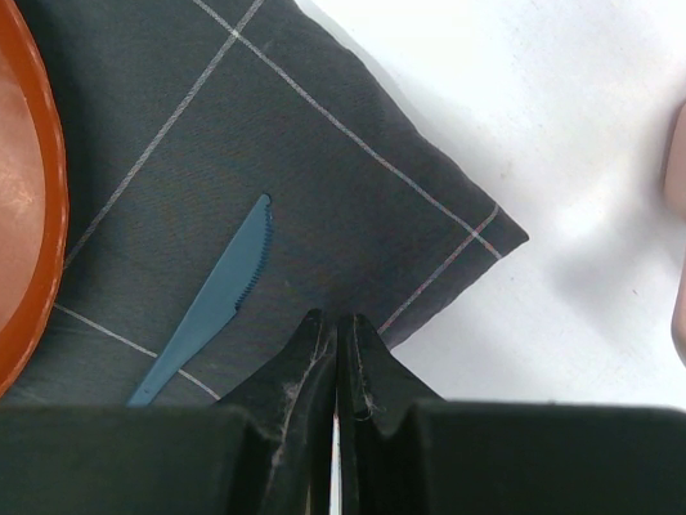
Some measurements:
what is distance of the surface at (301,130) to the camera Answer: 5.4 inches.
For this image, determine the depth of the surface at (259,318). Answer: 6.2 inches.
Answer this for the image: the surface at (373,406) closer to the camera than the surface at (570,222)? Answer: Yes.
What distance separates the surface at (151,310) from the camera? Answer: 6.1 inches.
Please estimate how far the surface at (259,310) lies from the surface at (259,318). Answer: 0.1 inches.
what's the real distance the surface at (556,251) to the surface at (301,130) Answer: 4.0 inches.
